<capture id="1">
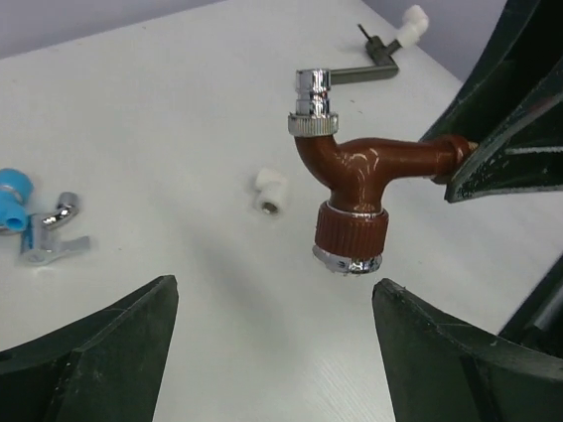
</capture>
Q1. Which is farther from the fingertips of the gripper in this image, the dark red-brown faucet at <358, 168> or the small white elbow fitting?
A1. small white elbow fitting

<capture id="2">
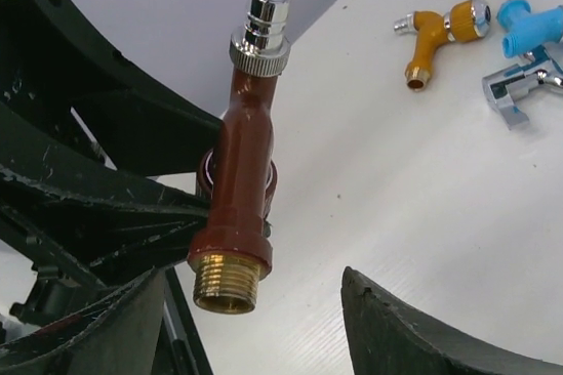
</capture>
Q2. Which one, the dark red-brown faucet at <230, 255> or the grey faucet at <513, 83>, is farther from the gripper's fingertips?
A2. grey faucet

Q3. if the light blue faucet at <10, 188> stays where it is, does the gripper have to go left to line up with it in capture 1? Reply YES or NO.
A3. YES

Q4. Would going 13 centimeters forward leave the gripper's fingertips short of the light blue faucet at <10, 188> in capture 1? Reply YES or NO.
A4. YES

